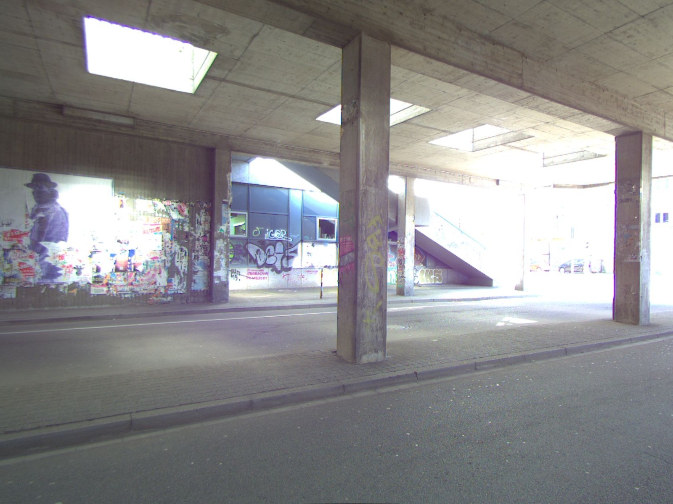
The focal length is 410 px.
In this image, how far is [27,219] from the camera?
10506mm

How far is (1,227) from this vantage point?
33.7 ft

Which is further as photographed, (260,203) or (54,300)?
(260,203)

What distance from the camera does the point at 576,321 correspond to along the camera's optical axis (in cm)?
835

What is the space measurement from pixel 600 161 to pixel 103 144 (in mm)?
15952

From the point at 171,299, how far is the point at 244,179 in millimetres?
6126

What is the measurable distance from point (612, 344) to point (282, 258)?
41.5ft

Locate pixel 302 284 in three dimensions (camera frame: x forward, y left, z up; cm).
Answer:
(1779, 146, -133)

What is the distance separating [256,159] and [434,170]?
23.5ft

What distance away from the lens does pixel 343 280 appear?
17.6 ft

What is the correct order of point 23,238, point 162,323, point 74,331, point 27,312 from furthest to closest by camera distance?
point 23,238
point 27,312
point 162,323
point 74,331

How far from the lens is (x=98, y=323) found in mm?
8946

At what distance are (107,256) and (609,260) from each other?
41.0 ft

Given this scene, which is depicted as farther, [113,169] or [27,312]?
[113,169]

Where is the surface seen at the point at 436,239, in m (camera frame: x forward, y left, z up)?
(18.99, -4.65, 0.57)

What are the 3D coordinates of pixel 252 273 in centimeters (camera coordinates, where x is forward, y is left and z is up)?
(1678, 334, -84)

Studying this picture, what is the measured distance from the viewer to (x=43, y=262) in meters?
10.6

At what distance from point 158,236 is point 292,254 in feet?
21.5

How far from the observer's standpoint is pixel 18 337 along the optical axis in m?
7.38

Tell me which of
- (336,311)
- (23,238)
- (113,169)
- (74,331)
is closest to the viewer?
(336,311)

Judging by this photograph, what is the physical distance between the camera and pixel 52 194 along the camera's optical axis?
1073cm

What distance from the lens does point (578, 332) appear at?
7.30m
